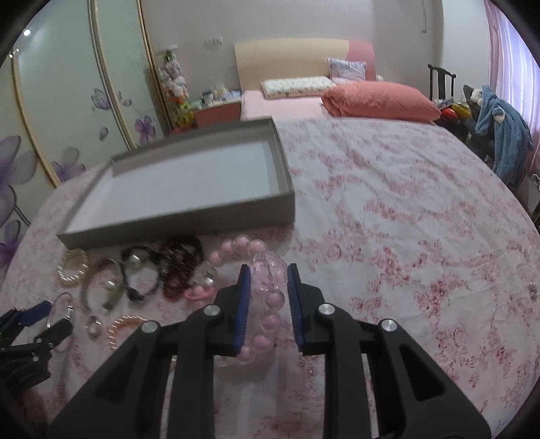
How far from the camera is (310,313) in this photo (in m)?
0.077

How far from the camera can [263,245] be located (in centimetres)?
14.7

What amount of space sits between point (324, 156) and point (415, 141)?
0.672ft

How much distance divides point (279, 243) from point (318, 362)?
0.100 m

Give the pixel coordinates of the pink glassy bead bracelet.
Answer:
[267, 304]

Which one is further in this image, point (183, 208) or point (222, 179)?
point (222, 179)

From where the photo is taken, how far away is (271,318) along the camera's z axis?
0.365 ft

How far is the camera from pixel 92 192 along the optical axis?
262 mm

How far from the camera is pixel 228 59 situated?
1.603 meters

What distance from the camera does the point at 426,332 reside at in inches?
3.91

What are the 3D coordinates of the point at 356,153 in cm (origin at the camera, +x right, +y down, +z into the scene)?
(12.4, -9.4, 26.3)

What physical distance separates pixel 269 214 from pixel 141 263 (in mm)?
133

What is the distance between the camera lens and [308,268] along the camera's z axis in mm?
154

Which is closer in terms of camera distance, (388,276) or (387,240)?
(388,276)

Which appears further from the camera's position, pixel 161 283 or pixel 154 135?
pixel 154 135

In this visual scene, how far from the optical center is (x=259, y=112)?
132.3 cm

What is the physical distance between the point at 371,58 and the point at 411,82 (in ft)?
2.287

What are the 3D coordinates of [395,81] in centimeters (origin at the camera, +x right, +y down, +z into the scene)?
(151.6, -166.4, 173.1)
